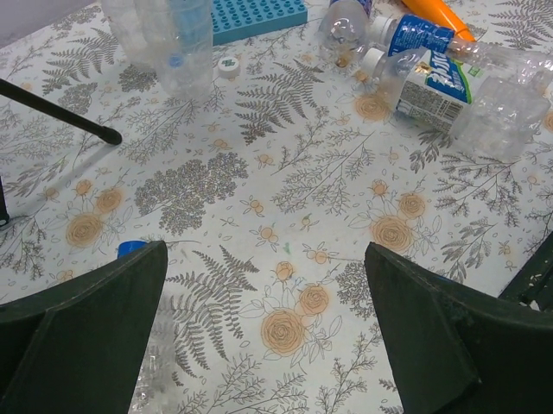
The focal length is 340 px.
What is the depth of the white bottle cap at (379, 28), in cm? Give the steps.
Real span ≈ 3.3 cm
Edge pixels: (376, 42), (383, 17)
Span in the image = sqrt((383 - 376)^2 + (42 - 17)^2) = 26 px
Distance from the camera = focal length * real span / span in the image = 340 * 3.3 / 26 = 43.2 cm
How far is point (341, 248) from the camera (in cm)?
34.2
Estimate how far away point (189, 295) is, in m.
0.327
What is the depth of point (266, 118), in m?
0.423
